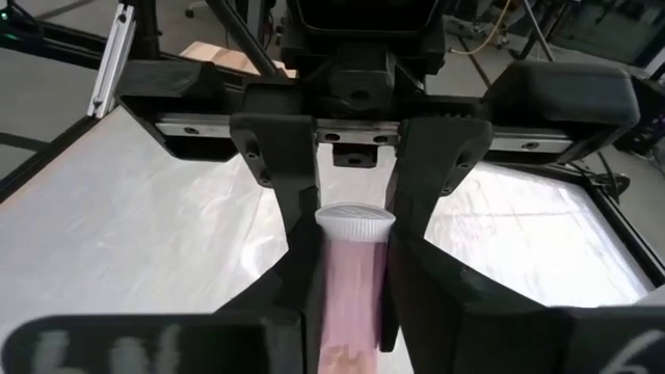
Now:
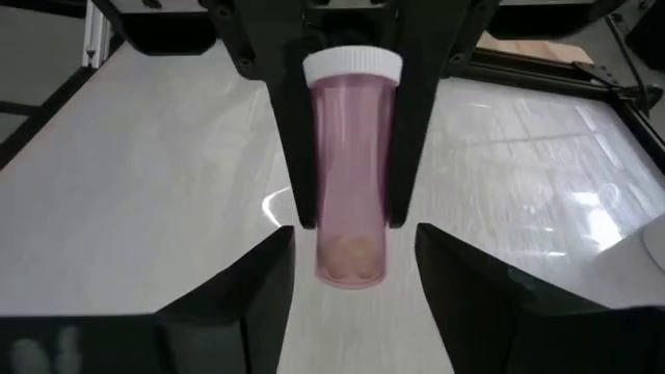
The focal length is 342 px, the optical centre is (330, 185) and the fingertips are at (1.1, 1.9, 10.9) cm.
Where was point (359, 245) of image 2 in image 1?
[355, 357]
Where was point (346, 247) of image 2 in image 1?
[345, 357]
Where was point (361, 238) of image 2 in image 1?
[357, 352]
